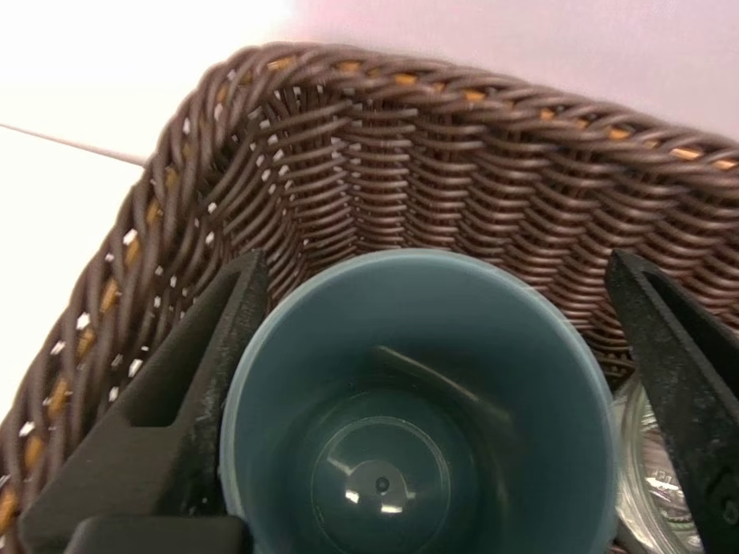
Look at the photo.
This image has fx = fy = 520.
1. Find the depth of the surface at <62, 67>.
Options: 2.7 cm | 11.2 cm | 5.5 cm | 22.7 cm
22.7 cm
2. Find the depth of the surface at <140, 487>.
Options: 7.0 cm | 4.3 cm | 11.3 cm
7.0 cm
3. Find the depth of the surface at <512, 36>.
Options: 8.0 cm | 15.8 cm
15.8 cm
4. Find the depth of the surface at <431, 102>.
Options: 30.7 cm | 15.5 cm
15.5 cm
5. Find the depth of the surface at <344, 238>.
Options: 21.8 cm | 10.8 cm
21.8 cm
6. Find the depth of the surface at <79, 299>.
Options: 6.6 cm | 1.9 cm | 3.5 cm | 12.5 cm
12.5 cm
